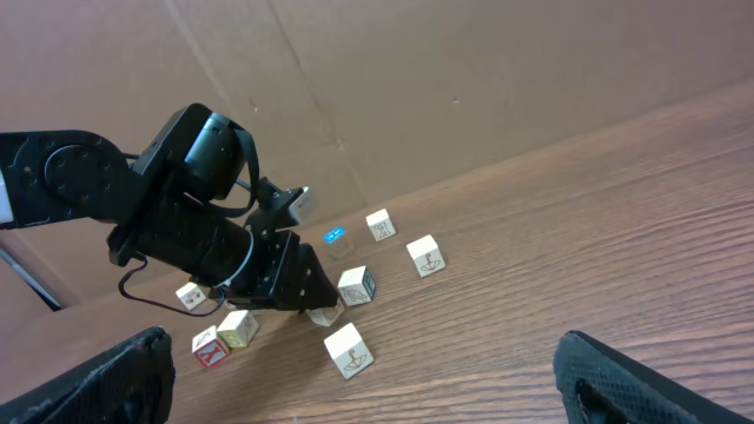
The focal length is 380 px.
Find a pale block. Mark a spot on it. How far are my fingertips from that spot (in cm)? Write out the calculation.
Where the fingertips would meet: at (372, 350), depth ≈ 9.5 cm
Pale block: at (351, 357), depth ≈ 33.3 cm
Forward = object depth - fingertip depth = 33.3 - 9.5 = 23.8 cm
Right of the fingertips ≈ -1.9 cm
Down from the fingertips ≈ 9.3 cm
Straight-line distance = √(forward² + right² + down²) = √(23.8² + (-1.9)² + 9.3²) = 25.6 cm
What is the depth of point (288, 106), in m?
0.59
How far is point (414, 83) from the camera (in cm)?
55.2
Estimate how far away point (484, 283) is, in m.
0.37
